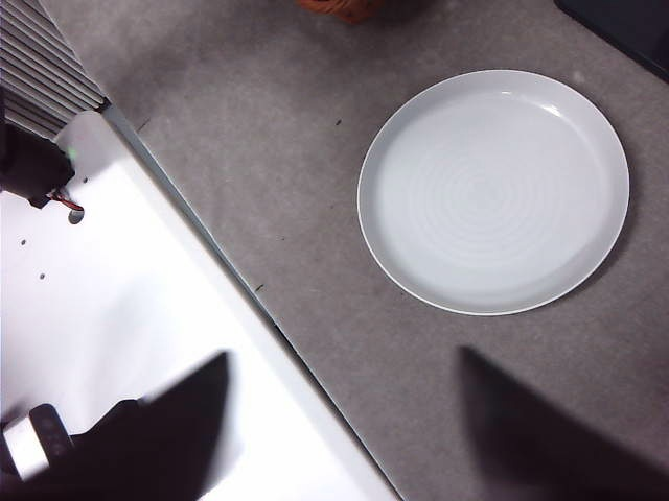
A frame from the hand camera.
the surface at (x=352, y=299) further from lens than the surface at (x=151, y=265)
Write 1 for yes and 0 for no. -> 0
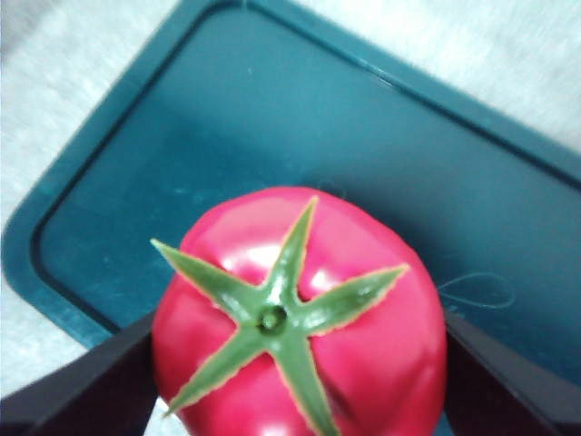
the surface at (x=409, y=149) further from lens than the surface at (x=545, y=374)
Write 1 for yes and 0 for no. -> 1
